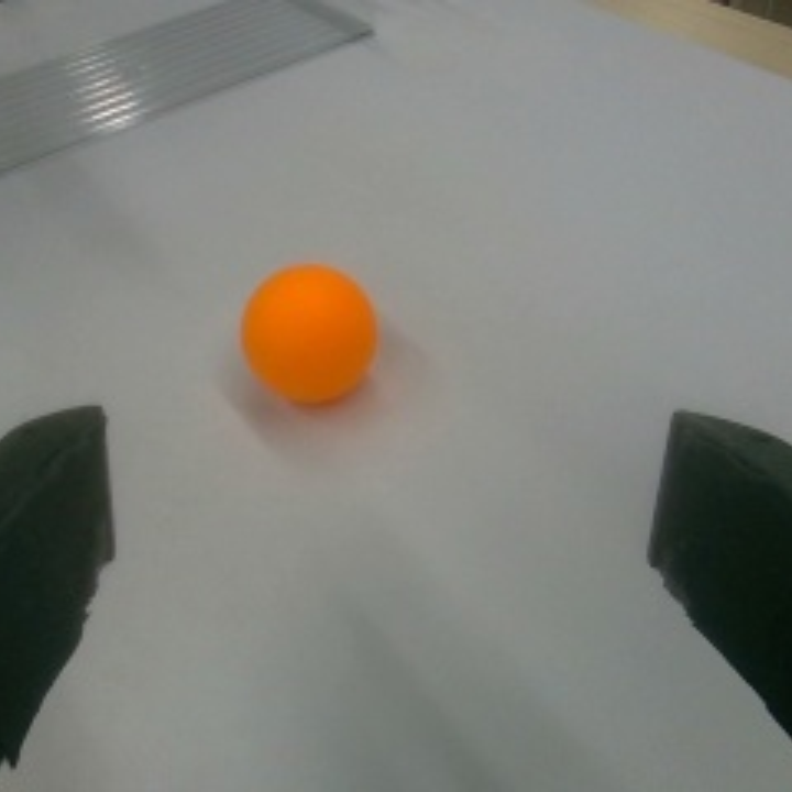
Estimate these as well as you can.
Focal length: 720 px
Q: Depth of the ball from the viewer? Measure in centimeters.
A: 19.7 cm
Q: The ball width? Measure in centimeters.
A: 3.8 cm
